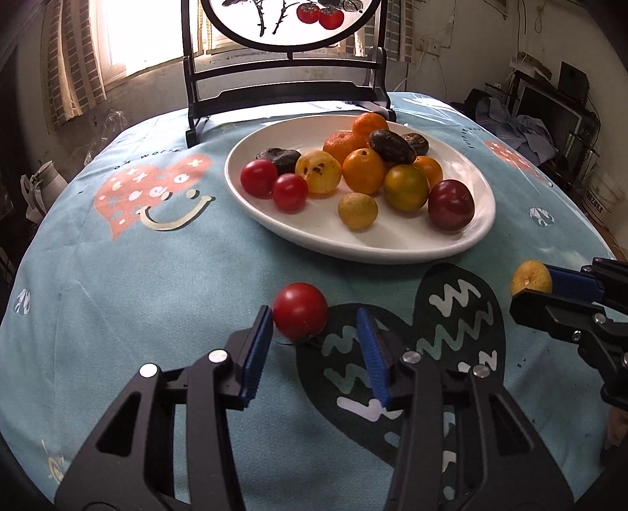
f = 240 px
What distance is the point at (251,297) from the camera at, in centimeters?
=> Depth: 14.2 centimeters.
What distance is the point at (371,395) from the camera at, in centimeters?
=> Depth: 10.7 centimeters.
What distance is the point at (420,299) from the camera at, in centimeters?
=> Depth: 14.2 centimeters.
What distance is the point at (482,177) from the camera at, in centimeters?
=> Depth: 19.5 centimeters.
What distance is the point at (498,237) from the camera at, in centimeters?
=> Depth: 18.3 centimeters.
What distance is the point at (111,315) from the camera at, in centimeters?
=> Depth: 12.0 centimeters.
